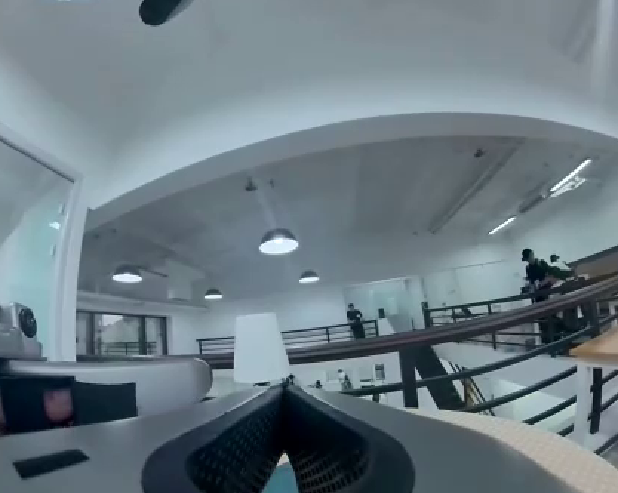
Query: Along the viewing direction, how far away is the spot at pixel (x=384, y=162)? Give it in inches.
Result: 129.4
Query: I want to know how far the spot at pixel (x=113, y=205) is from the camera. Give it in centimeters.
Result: 133.3
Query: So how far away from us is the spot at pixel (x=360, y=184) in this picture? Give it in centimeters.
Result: 370.2
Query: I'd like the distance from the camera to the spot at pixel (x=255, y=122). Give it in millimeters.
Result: 1291
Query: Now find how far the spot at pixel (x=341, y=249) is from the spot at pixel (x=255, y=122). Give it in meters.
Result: 4.467
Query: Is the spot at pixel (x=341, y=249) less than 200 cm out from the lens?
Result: no
